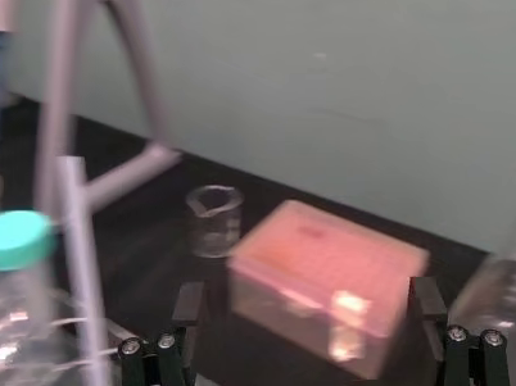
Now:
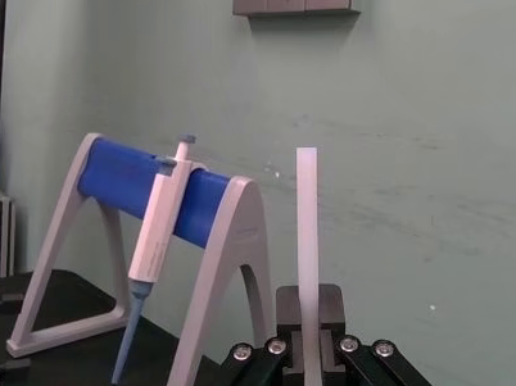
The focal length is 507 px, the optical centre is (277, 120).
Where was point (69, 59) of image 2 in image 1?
out of view
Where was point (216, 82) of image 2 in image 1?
out of view
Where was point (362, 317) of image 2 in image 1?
[254, 74]
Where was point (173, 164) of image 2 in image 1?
out of view
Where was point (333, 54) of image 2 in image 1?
out of view
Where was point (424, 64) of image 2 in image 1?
out of view
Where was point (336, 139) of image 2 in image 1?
out of view
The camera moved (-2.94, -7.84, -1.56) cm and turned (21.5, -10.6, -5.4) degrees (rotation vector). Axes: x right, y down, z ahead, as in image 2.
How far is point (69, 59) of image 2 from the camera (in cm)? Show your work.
Match in image 1: out of view, so can't triangulate
Estimated depth ≈ 143.0 cm
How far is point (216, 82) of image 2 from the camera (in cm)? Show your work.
Match in image 1: out of view, so can't triangulate
Estimated depth ≈ 102.6 cm
